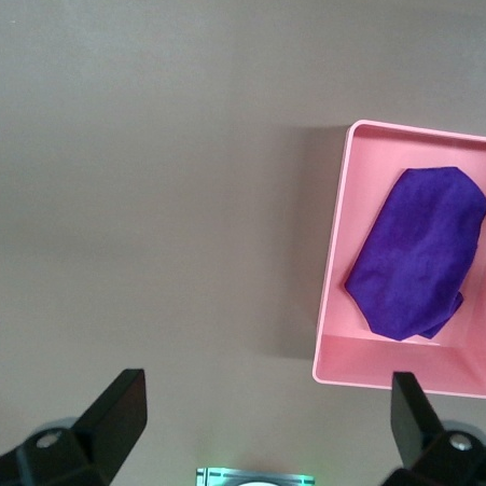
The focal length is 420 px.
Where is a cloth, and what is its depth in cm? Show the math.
Position in the image: (420, 251)
Edges: (381, 335), (463, 172)
Size in the image = sqrt((463 - 381)**2 + (335 - 172)**2) = 182 px
Physical size ~ 25.0 cm
Depth = focal length * physical size / size in the image = 420 * 25.0 / 182 = 57.7 cm
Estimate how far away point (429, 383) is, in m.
0.54
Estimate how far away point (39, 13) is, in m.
0.49
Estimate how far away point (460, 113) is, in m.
0.53
